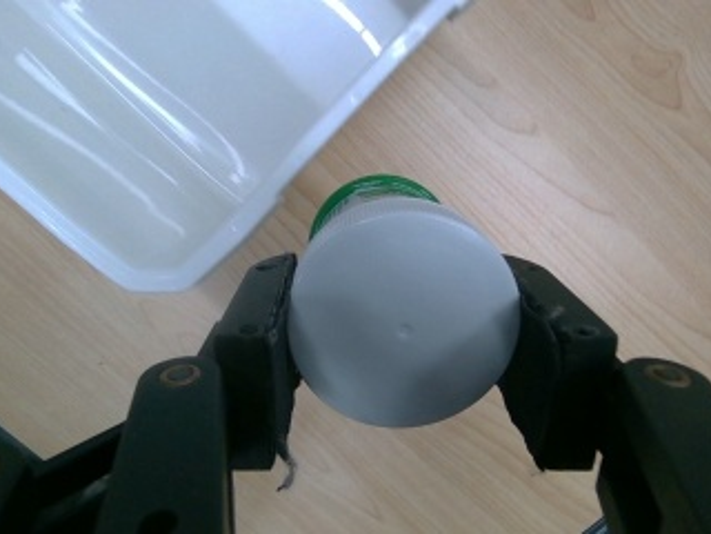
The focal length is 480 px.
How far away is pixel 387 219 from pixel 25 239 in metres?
0.27

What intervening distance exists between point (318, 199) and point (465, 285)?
7.54 inches

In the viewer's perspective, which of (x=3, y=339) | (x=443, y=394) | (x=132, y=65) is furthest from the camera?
(x=3, y=339)

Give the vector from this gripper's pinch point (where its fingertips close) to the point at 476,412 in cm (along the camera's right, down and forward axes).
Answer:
(6.5, 8.2, 18.1)

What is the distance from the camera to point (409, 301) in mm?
81

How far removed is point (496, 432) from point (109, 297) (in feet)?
0.80

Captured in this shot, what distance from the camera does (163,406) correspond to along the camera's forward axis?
0.207 feet

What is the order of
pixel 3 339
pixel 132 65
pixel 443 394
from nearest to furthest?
1. pixel 443 394
2. pixel 132 65
3. pixel 3 339

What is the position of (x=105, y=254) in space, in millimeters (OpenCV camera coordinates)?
(-141, -7, 272)

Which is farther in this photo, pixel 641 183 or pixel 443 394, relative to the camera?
pixel 641 183

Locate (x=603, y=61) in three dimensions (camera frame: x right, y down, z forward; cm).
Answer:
(12.8, -10.6, 24.8)

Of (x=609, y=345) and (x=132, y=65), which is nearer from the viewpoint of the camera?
(x=609, y=345)

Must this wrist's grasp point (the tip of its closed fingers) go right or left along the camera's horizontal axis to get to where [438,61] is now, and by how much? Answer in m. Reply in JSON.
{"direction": "right", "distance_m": 0.034}

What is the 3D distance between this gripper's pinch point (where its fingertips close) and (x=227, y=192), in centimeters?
17.7

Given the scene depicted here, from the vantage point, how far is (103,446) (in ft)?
0.22

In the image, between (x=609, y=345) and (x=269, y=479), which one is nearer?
(x=609, y=345)

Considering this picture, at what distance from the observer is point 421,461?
30.1cm

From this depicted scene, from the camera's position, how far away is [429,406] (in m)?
0.09

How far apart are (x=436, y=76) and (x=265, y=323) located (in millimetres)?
213

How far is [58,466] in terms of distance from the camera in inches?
2.46

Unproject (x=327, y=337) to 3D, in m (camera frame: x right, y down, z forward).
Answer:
(-0.005, 0.012, 0.083)

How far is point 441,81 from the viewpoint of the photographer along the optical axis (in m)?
0.25

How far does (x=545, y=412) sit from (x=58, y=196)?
277mm

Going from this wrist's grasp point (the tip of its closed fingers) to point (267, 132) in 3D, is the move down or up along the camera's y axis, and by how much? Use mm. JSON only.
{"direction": "up", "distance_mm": 78}

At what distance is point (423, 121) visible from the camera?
0.26 meters

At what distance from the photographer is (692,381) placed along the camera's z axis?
0.220 ft
